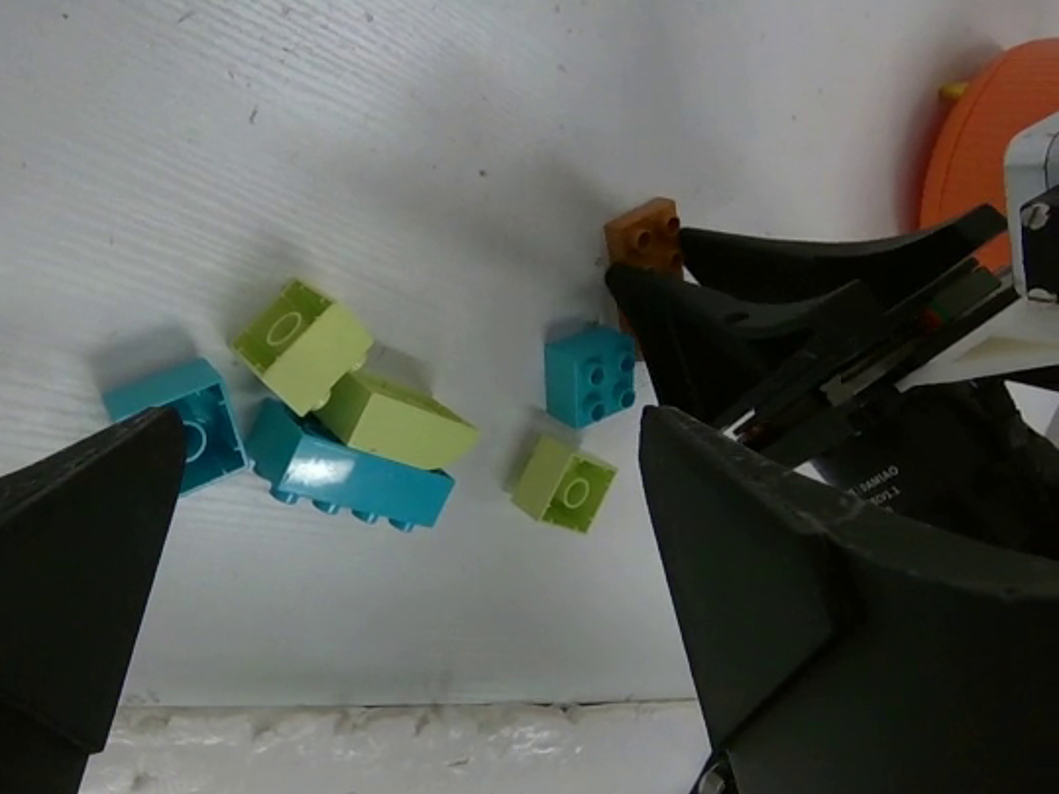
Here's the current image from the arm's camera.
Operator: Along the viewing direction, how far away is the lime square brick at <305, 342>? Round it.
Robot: 22cm
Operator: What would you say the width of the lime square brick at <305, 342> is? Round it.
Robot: 3cm
